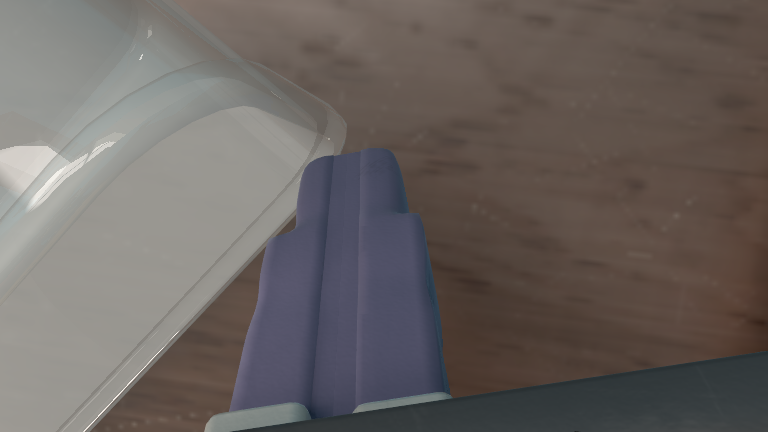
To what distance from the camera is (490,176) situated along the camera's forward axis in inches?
6.99

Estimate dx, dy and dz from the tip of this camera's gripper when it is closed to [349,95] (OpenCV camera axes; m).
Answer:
(-0.003, -0.025, 0.025)

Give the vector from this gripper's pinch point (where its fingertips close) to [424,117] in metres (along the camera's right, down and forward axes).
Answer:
(0.016, -0.020, 0.024)

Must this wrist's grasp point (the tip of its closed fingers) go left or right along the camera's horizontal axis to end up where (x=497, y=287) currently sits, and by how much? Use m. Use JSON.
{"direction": "right", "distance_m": 0.035}

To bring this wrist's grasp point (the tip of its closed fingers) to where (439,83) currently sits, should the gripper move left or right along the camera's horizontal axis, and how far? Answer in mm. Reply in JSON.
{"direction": "right", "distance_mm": 20}

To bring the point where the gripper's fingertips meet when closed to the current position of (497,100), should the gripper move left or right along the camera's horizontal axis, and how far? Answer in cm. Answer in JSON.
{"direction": "right", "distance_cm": 3.4}

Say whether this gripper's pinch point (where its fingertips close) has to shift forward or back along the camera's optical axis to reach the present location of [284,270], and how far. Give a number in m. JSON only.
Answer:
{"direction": "back", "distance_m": 0.040}

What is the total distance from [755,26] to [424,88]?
8.1cm

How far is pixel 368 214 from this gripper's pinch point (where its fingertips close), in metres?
0.031

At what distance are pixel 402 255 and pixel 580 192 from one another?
83 mm

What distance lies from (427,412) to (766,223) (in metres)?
0.144

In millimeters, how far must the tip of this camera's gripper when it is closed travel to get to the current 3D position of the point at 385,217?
34

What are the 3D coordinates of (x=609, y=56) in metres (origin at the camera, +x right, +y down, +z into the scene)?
(0.056, -0.039, 0.172)

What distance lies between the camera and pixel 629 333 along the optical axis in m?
0.181

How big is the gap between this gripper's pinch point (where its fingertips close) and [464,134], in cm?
3.9

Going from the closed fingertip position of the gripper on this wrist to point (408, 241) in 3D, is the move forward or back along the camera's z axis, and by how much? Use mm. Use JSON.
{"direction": "back", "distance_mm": 40}

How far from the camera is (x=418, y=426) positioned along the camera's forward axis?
6.4 centimetres

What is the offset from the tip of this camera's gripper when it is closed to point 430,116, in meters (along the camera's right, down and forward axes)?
(0.018, -0.020, 0.024)

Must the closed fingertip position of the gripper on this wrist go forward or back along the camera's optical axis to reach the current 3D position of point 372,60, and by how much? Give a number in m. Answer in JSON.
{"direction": "forward", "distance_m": 0.023}

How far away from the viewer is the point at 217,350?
189 millimetres
